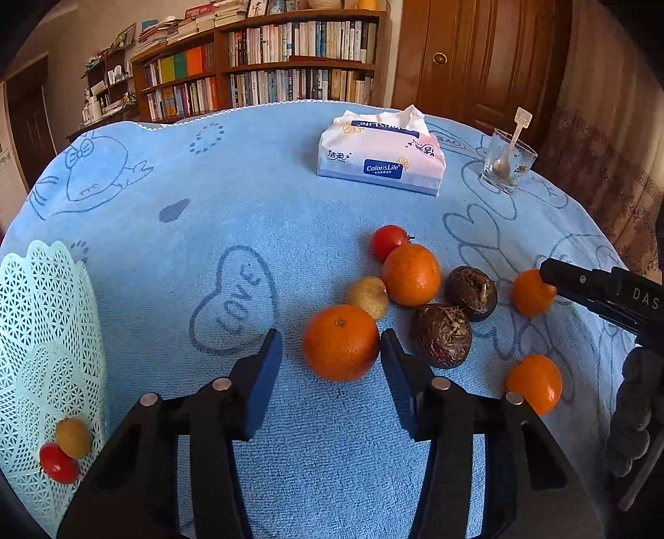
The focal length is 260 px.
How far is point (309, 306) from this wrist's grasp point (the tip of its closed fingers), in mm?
31

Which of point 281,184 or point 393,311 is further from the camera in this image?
point 281,184

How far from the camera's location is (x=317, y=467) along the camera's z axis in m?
0.096

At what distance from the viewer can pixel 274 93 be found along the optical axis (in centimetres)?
102.9

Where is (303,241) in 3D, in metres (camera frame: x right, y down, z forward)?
(-0.019, -0.022, 0.188)

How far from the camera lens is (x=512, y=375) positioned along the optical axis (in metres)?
0.114

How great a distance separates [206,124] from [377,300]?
1.219ft

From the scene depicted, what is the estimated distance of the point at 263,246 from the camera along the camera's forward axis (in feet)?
0.598

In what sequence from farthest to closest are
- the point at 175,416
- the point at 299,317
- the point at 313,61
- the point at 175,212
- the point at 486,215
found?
the point at 313,61 > the point at 486,215 > the point at 175,212 > the point at 299,317 > the point at 175,416

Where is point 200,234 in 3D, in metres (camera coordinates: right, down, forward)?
(-0.104, -0.030, 0.185)

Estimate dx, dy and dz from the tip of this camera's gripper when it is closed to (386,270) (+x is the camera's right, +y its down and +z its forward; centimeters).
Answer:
(3.4, -3.6, 2.0)

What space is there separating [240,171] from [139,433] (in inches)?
10.11

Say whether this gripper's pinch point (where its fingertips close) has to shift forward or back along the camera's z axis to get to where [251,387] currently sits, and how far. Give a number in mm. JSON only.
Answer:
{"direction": "back", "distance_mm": 56}

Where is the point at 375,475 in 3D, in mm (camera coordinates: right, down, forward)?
(23, 100, 94)

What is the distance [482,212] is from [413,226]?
0.326 feet

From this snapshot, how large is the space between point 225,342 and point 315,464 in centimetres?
8.3

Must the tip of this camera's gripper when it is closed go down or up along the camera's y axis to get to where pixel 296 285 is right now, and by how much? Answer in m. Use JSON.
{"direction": "up", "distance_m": 0.026}

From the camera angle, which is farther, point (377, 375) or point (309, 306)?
point (309, 306)

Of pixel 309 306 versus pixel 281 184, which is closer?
pixel 309 306

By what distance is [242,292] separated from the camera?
0.514 ft

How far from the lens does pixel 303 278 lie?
0.168 m

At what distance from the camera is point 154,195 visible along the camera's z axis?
221 millimetres

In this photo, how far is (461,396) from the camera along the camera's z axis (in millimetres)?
65

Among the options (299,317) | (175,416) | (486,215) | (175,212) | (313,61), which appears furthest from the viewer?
(313,61)

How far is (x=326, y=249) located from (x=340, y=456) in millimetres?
135

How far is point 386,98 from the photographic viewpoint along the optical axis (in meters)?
1.053

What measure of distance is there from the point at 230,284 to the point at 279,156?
0.605 ft
